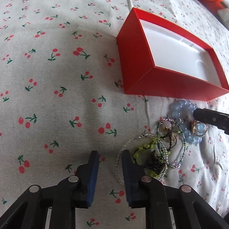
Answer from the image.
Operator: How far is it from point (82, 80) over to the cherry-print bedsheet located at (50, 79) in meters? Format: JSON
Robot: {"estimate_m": 0.034}
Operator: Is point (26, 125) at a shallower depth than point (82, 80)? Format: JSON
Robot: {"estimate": true}
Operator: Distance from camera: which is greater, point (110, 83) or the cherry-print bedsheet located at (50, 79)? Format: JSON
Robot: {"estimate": "point (110, 83)"}
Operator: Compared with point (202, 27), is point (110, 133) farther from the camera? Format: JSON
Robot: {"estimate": false}
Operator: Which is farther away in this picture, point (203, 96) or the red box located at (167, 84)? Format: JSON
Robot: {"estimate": "point (203, 96)"}
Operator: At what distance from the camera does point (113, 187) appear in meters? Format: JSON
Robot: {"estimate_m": 0.115}
